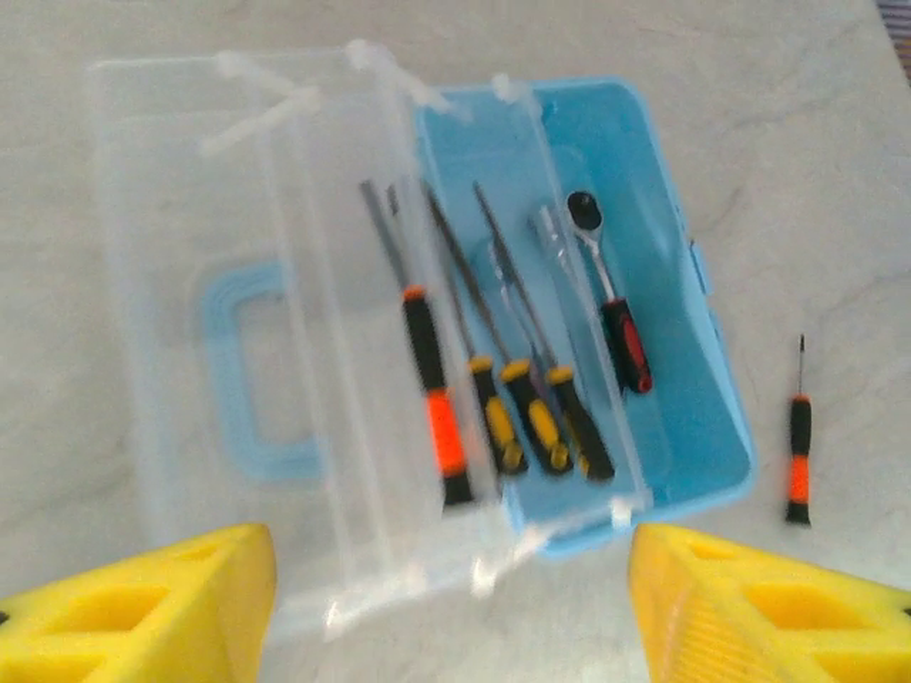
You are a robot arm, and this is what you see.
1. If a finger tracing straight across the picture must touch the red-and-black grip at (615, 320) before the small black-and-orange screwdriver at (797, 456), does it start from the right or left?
left
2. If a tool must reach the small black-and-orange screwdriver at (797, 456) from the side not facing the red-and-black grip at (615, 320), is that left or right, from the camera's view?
right
